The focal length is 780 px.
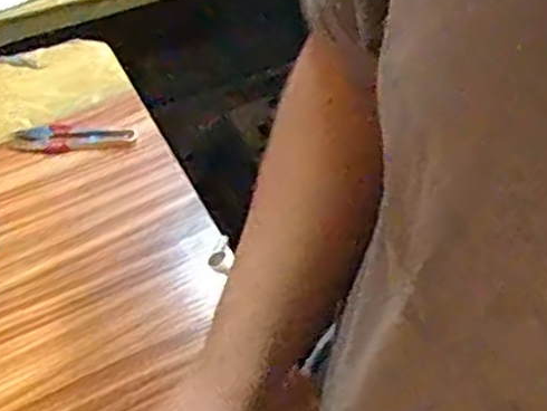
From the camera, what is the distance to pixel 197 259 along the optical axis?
0.585 metres

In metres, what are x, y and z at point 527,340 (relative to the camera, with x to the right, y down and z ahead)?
(0.075, 0.039, 0.234)

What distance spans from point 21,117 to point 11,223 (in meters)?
0.110

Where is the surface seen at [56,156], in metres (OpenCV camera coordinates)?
(-0.178, -0.041, 0.639)

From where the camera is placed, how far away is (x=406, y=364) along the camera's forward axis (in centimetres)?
29.2

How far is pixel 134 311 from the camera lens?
562 millimetres

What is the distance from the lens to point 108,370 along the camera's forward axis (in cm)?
53.4

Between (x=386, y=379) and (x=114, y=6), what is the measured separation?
0.604 m

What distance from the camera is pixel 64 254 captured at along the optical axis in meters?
0.586

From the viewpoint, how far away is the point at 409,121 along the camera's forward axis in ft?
0.862

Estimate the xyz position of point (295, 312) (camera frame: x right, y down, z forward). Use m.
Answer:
(0.011, 0.055, 0.416)

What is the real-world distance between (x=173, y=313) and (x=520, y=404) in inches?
13.74

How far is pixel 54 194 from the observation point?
618 mm

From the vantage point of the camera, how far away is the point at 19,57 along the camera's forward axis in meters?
0.704

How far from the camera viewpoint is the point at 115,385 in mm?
528

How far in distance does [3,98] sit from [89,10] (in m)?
0.166

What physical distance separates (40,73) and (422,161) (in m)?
0.521
